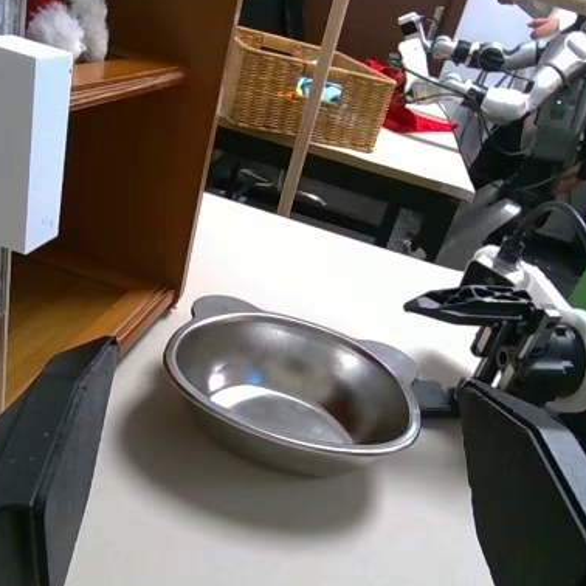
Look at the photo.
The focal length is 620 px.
Question: Tell me the distance from the viewpoint to the fluffy white plush toy seen at 68,10.
Answer: about 0.267 m

Question: Judging by the image, how wide do you think the metal bowl seen at 303,397 is?
Answer: about 0.141 m

Question: Guess how far the metal bowl seen at 303,397 is from the lens.
Answer: about 0.396 m

